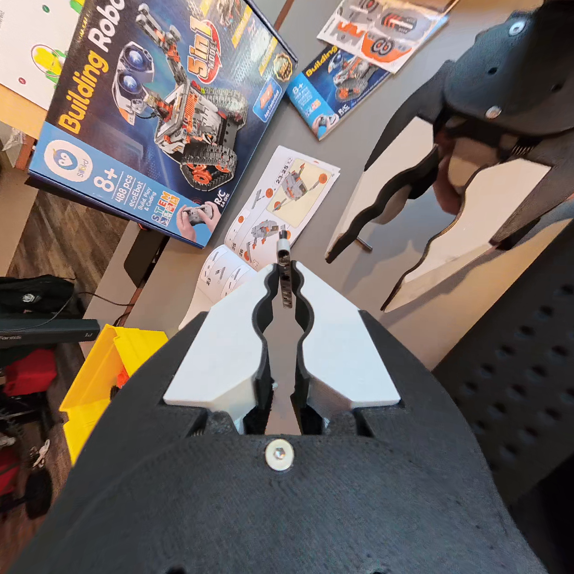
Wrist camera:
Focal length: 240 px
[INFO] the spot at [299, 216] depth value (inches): 13.7
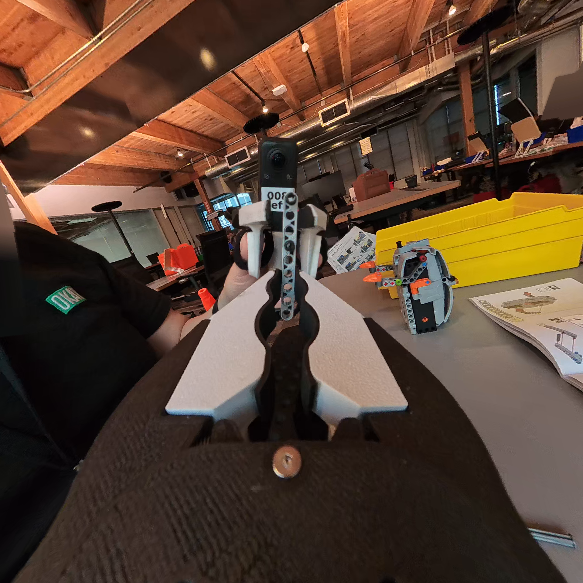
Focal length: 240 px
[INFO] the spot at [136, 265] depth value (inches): 131.4
